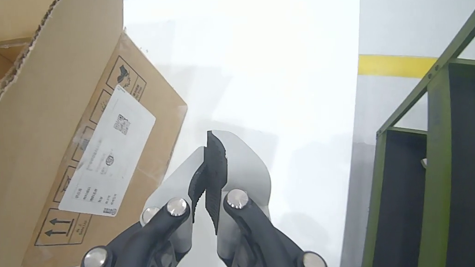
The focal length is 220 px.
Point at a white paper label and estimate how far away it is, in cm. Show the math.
Pixel: (98, 186)
Endpoints: (85, 213), (138, 102)
Apparent size = sqrt((138 - 85)^2 + (213 - 102)^2) = 123 px
True size: about 12.4 cm
Distance = focal length * true size / apparent size = 220 * 12.4 / 123 = 22.2 cm
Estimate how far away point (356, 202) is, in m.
0.72
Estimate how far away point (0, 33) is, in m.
0.31
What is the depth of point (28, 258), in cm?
15.8
